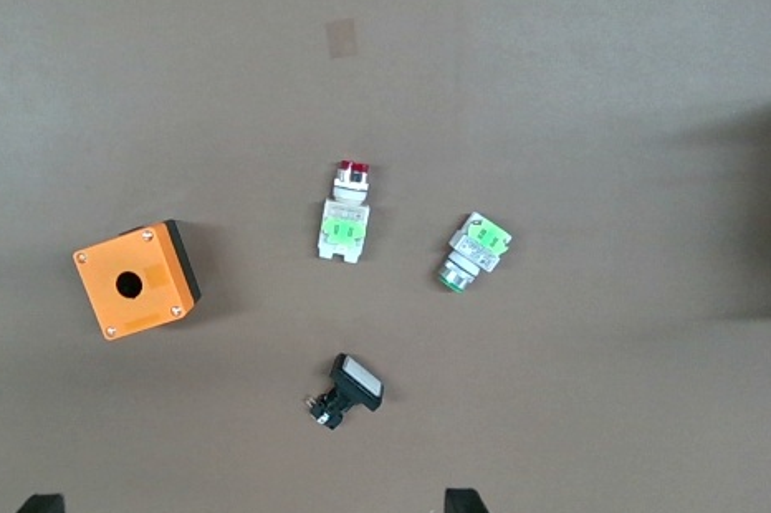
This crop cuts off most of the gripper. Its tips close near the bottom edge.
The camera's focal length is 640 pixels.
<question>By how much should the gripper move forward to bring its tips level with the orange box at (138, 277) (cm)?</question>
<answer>Still 36.0 cm.</answer>
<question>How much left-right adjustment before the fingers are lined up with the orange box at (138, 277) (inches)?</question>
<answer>It's 4.8 in left.</answer>
